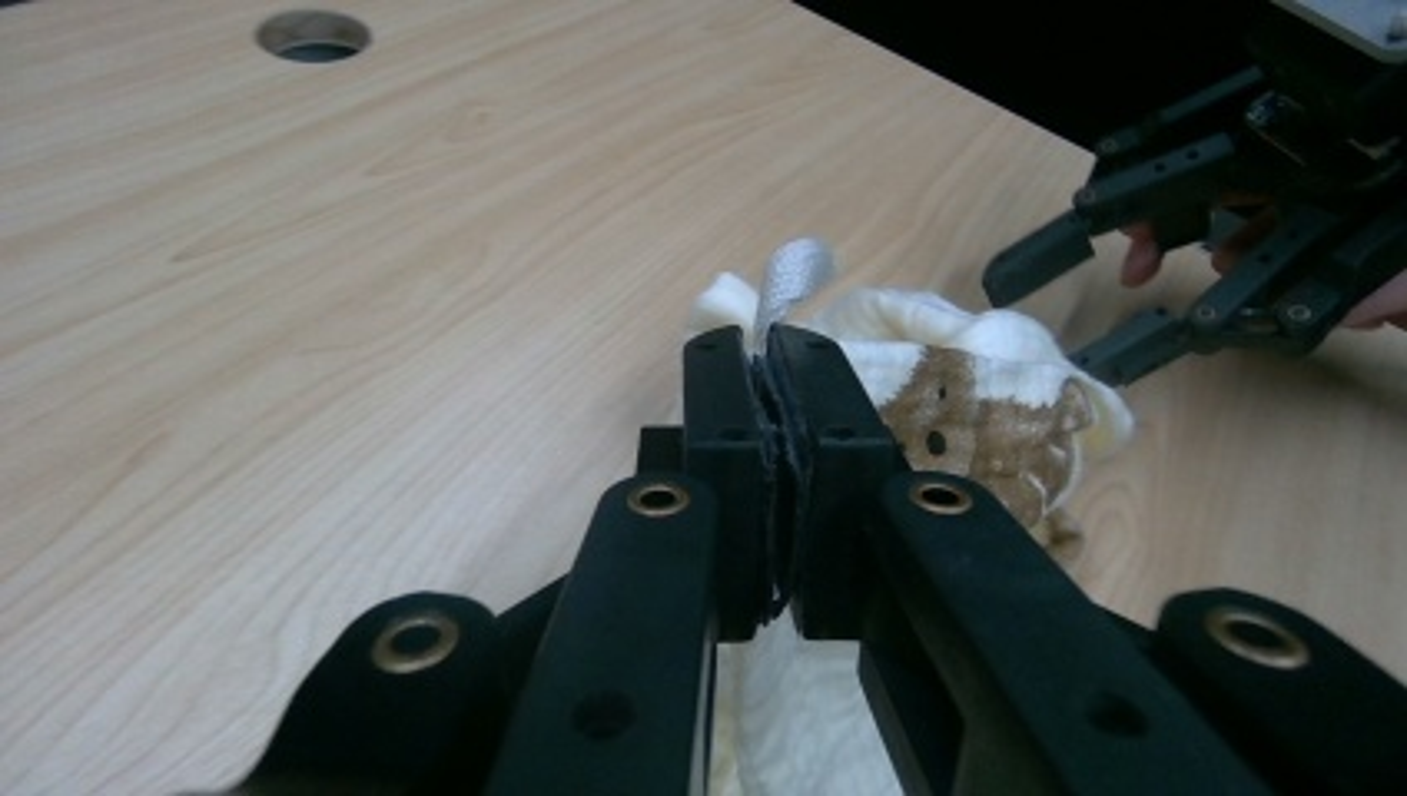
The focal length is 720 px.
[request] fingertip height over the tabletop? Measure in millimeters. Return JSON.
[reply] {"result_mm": 104}
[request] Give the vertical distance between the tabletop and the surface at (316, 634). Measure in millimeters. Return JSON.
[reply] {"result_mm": 0}
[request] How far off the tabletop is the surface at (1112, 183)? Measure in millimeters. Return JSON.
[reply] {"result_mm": 61}
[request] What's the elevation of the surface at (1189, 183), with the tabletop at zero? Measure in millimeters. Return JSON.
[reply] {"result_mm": 72}
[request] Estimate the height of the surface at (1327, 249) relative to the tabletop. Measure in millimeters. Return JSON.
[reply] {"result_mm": 80}
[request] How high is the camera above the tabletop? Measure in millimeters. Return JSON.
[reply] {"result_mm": 190}
